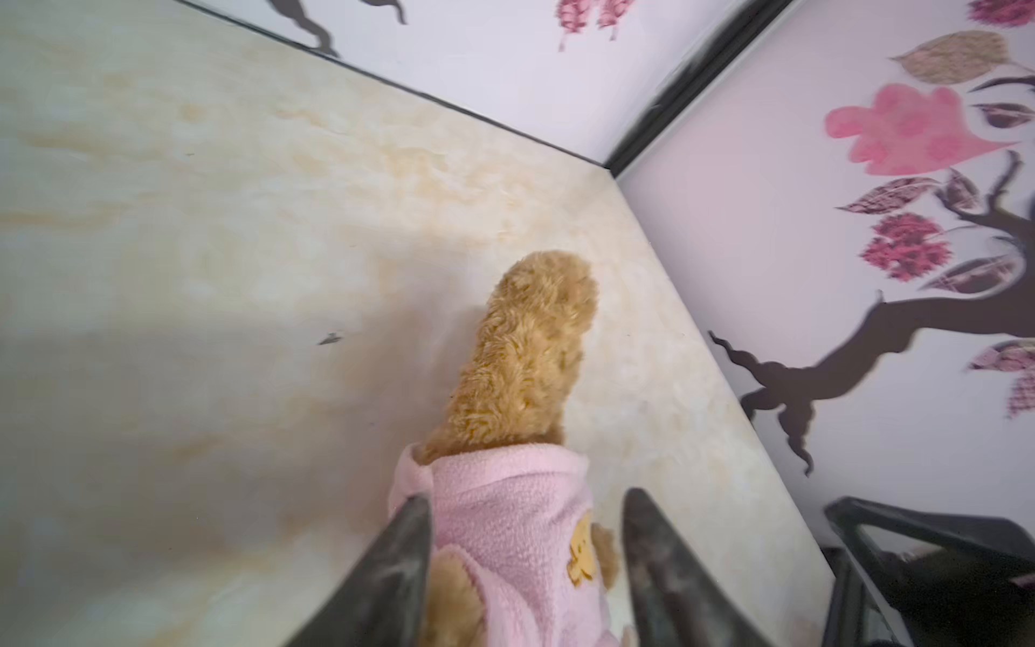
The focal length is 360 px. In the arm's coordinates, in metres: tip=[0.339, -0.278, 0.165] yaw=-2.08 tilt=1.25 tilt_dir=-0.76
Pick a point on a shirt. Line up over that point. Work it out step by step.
Shirt: at (503, 520)
Going straight down, the gripper lands at: (344, 577)
Offset right in the image ≈ 0.035 m
Offset up in the image ≈ 0.013 m
Image right, in the arm's axes = (cos(yaw), sin(yaw)) = (cos(-2.08), sin(-2.08)) = (-0.487, -0.873)
Image up, in the arm's axes = (-sin(yaw), cos(yaw)) = (0.873, -0.487)
Move = offset right · image right + offset up · image up = 0.035 · (-0.487, -0.873) + 0.013 · (0.873, -0.487) = (-0.006, -0.037) m
New position = tip + move = (0.339, -0.278) + (-0.006, -0.037) = (0.333, -0.315) m
Distance to move = √((-0.006)² + (-0.037)²) = 0.037 m
Lined up already (within 0.02 m)? 0.037 ≥ 0.02, so no
